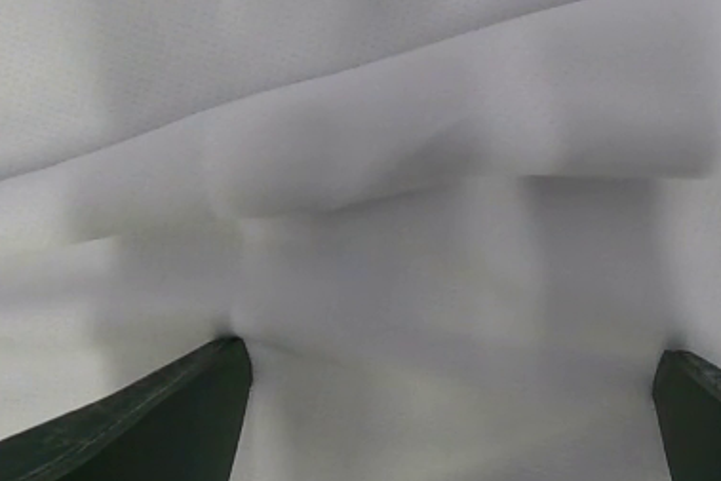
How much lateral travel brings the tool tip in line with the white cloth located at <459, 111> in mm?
right: 2
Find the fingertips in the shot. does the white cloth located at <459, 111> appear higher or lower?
higher
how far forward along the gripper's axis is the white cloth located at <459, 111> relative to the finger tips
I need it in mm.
30
